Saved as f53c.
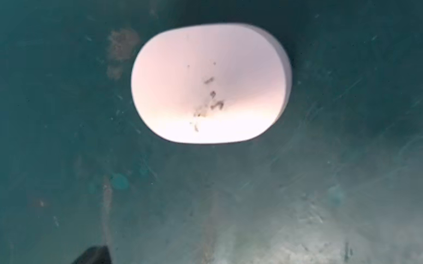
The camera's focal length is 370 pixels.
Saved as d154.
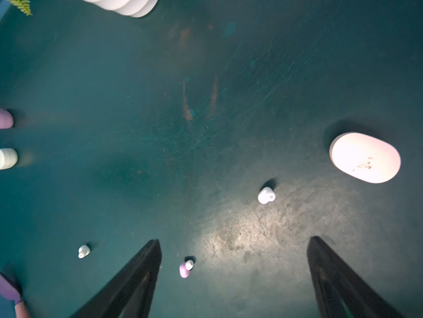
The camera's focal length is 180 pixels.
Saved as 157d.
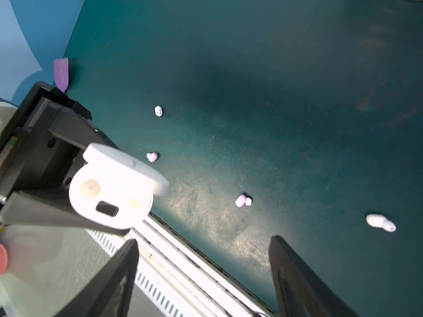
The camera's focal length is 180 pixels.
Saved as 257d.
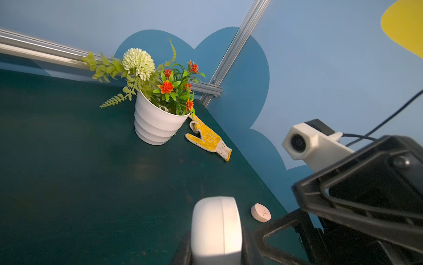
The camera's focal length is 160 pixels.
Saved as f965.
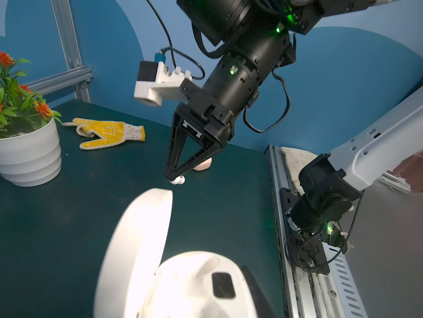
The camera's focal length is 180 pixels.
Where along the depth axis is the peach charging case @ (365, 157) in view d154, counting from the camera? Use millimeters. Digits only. 160
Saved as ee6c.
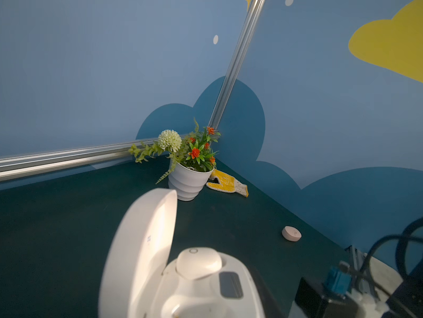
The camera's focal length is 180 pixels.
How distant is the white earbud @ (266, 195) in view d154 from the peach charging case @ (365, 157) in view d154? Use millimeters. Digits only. 110
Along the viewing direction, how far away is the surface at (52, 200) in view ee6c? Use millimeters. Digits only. 364
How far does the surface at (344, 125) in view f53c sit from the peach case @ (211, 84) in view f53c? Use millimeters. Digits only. 56
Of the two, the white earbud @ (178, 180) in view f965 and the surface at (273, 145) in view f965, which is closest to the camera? white earbud @ (178, 180) in view f965
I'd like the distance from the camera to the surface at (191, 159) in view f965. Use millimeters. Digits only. 222
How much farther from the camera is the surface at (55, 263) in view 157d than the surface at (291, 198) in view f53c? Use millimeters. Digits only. 311
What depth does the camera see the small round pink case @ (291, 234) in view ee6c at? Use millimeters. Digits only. 563
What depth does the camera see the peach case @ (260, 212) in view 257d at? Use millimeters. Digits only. 423
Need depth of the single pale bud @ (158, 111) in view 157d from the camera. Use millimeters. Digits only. 383
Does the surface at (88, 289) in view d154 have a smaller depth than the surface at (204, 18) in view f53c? No.
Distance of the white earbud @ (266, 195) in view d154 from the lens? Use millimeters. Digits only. 221
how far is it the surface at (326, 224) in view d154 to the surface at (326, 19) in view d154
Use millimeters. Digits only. 222
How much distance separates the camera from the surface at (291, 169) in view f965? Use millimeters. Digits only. 559
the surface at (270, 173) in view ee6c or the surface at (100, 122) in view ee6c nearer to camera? surface at (100, 122) in view ee6c
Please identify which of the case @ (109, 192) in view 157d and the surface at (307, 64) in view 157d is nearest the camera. case @ (109, 192) in view 157d
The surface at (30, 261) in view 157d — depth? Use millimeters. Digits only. 502
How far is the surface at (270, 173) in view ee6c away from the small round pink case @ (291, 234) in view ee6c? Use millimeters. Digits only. 281
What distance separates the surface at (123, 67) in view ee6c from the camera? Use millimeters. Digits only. 442
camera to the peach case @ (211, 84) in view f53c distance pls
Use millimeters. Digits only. 131
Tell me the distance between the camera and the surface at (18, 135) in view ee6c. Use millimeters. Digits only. 339
